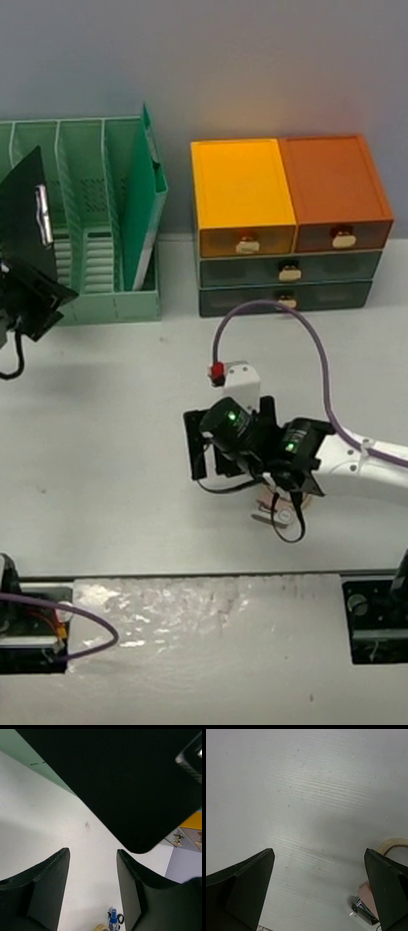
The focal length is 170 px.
Looking through the camera, the tape roll at (404, 851) is about 21.0 centimeters away.
Looking through the camera, the small stapler at (365, 907) is about 20.8 centimeters away.
Lining my fingers up with the small stapler at (365, 907) takes a sideways move of 5.9 centimeters right.
Centering the tool tip on the tape roll at (404, 851) calls for a sideways translation of 10.9 centimeters right.
